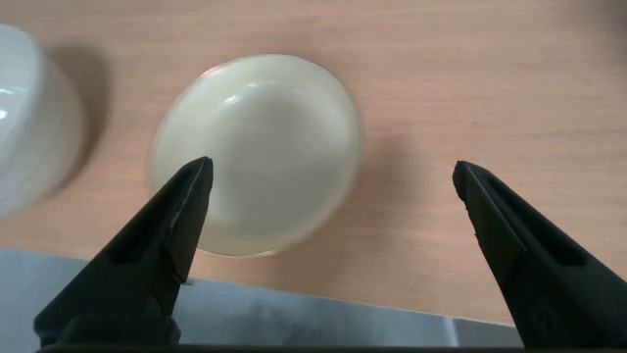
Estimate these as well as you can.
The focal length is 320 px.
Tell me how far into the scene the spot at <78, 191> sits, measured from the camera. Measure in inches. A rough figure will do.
Somewhere near 11 in.
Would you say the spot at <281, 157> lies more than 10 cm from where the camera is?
Yes.
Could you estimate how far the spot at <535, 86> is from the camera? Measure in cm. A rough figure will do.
About 21 cm.
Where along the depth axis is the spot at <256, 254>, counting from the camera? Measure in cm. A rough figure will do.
It's roughly 20 cm from the lens.
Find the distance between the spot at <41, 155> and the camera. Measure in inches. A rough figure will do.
The camera is 9 in from the spot at <41, 155>.
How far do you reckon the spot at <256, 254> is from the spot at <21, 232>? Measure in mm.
The distance is about 218 mm.
